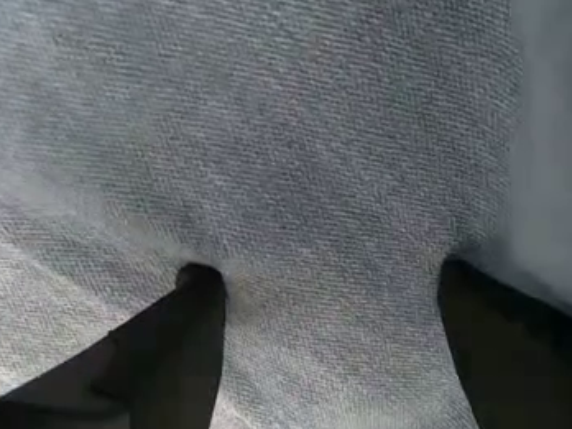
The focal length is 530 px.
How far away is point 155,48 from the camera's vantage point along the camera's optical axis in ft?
0.26

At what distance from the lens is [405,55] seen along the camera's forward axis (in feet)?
0.26

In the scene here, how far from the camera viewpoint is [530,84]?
0.275 feet

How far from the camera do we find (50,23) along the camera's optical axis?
0.08 m

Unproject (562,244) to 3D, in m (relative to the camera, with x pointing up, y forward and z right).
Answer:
(-0.005, 0.098, 0.051)

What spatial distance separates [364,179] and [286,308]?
1.20 inches

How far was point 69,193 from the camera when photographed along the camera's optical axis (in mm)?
91

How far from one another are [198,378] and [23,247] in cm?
4.2

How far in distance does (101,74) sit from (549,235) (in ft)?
0.27

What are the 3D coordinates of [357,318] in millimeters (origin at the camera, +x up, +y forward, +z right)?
(-20, 105, 14)

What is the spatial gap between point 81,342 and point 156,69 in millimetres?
60

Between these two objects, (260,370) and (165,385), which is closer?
(165,385)

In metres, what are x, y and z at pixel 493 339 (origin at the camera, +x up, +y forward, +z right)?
(-0.020, 0.085, 0.033)

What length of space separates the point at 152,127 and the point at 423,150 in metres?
0.04

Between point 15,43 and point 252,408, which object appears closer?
point 15,43

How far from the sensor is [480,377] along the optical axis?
90mm

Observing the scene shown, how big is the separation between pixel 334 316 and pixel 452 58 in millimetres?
53

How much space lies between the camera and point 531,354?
0.07 meters

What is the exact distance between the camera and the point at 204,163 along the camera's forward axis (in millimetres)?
88

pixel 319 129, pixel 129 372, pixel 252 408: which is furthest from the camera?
pixel 252 408

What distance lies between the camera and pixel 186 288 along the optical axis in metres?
0.09

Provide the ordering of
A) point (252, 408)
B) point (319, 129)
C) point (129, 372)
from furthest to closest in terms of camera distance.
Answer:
1. point (252, 408)
2. point (319, 129)
3. point (129, 372)

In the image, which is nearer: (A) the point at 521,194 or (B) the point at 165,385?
(B) the point at 165,385
